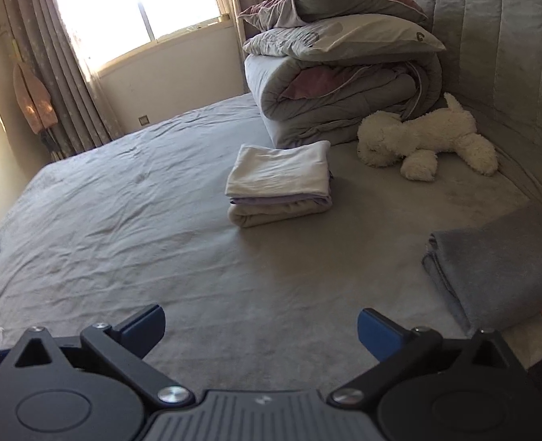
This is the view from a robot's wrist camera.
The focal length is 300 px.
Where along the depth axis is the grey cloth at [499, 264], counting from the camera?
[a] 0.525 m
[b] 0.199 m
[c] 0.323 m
[c]
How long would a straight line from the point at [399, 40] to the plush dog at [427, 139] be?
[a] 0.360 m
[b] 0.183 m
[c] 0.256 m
[c]
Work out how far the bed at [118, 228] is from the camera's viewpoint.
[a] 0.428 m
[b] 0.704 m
[b]
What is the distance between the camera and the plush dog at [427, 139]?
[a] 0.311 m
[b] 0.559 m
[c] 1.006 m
[b]
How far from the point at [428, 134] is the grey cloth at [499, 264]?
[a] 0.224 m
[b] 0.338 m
[b]
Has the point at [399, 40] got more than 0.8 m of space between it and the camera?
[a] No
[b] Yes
[a]
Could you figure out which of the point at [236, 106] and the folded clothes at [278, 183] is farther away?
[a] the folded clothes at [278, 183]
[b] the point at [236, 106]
[b]
